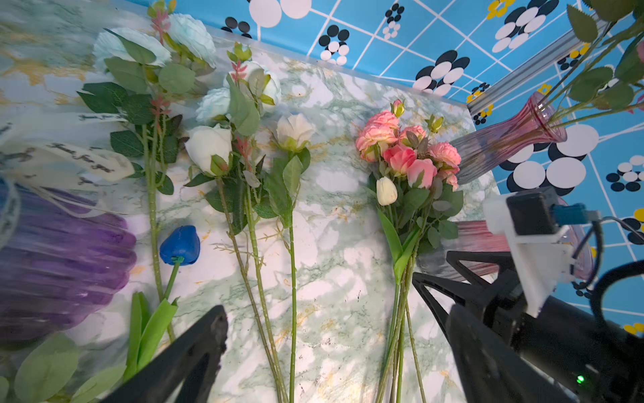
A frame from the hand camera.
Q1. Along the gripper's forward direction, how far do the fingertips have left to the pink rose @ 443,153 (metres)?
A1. Approximately 0.353 m

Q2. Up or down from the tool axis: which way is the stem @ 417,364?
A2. Down

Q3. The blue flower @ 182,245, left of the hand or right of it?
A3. Left

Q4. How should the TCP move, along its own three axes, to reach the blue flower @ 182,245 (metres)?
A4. 0.165 m left, 0.074 m down and 0.132 m forward

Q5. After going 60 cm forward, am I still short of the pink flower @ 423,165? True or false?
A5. False

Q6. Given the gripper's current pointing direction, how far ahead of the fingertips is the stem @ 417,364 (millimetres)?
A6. Approximately 142 mm

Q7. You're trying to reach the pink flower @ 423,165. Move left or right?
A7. Right

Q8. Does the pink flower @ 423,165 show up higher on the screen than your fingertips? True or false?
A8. True

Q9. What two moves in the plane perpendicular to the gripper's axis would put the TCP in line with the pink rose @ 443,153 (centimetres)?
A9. 21.3 cm right and 4.9 cm down

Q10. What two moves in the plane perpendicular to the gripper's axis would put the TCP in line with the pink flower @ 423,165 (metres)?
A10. 0.161 m right and 0.057 m down

